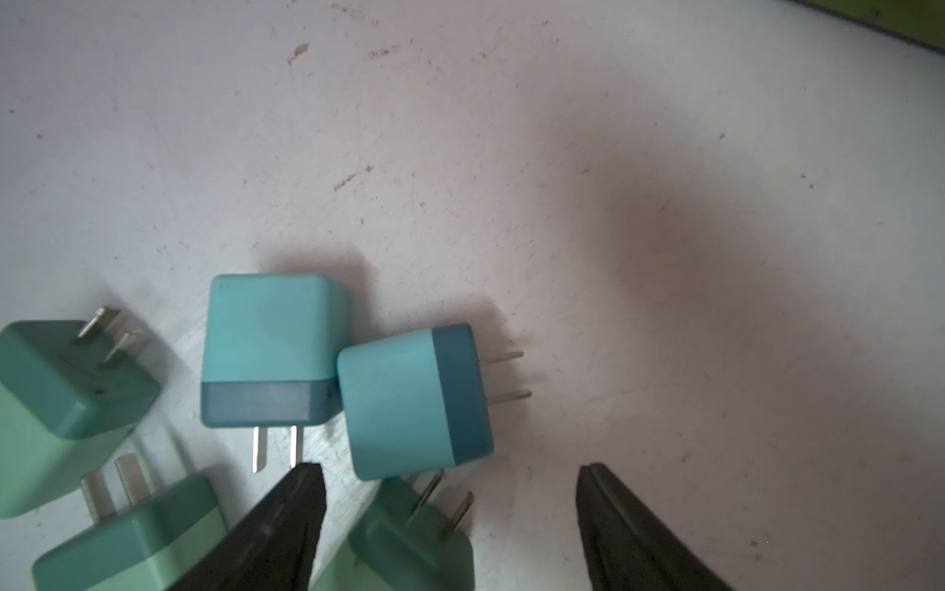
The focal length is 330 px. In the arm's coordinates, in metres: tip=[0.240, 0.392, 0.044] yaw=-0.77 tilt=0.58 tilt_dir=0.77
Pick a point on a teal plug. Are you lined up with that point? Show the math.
Teal plug: at (413, 399)
Where the gripper would land: (461, 477)
Gap right in the image ≈ -0.015 m
Gap up in the image ≈ 0.021 m
Image right, in the arm's axes = (cos(yaw), sin(yaw)) = (cos(-0.77), sin(-0.77)) = (0.718, -0.696)
Image up, in the arm's axes = (-sin(yaw), cos(yaw)) = (0.696, 0.718)
Move = gap right × image right + gap up × image up = -0.015 × (0.718, -0.696) + 0.021 × (0.696, 0.718) = (0.004, 0.026) m
Target = tip + move = (0.240, 0.392) + (0.004, 0.026) = (0.244, 0.418) m
Length of the move = √(0.004² + 0.026²) = 0.026 m
Lined up (within 0.02 m)? 0.026 ≥ 0.02, so no
